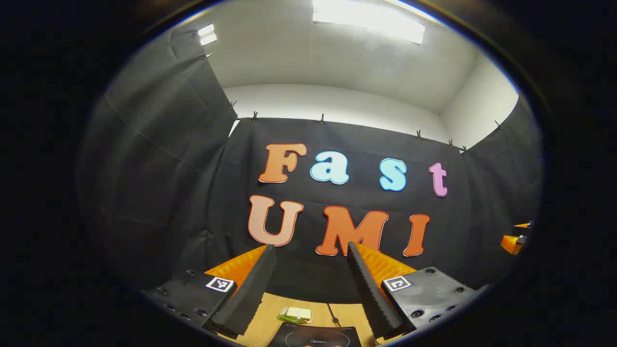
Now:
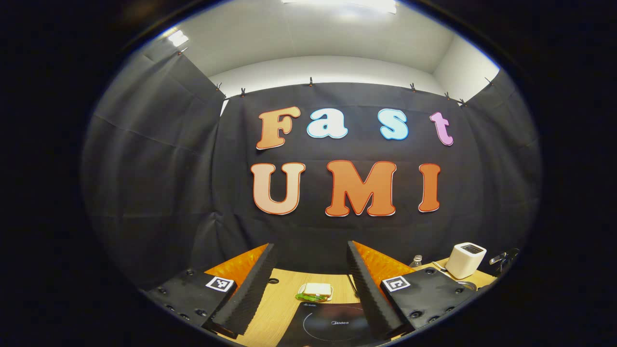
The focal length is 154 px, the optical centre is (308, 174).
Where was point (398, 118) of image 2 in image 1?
[399, 169]
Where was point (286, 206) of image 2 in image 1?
[279, 239]
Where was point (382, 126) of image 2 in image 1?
[382, 176]
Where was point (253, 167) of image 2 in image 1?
[252, 198]
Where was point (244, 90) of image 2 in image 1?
[256, 114]
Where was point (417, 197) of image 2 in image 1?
[403, 243]
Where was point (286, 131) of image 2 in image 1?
[290, 168]
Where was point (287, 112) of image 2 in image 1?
[294, 148]
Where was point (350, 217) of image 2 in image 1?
[338, 256]
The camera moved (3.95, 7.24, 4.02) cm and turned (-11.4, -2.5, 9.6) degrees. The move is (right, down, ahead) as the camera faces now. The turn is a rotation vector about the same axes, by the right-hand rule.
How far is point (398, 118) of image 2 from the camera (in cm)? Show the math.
In image 1: (399, 169)
Lens distortion: too large to triangulate
Depth ≈ 71.9 cm
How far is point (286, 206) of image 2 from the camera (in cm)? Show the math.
In image 1: (279, 239)
Lens distortion: too large to triangulate
Depth ≈ 76.7 cm
